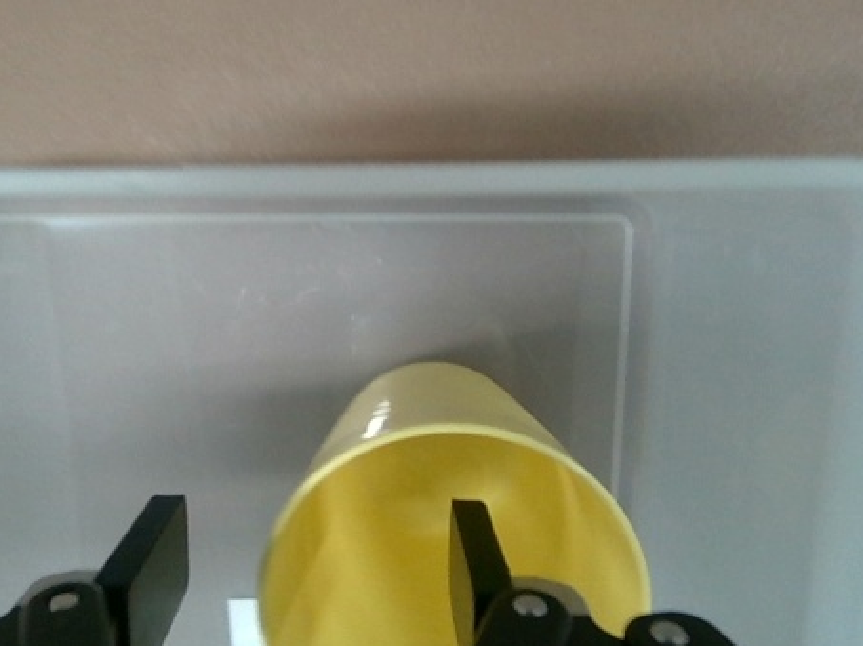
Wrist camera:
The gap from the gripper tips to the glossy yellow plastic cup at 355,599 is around 1.2 in.
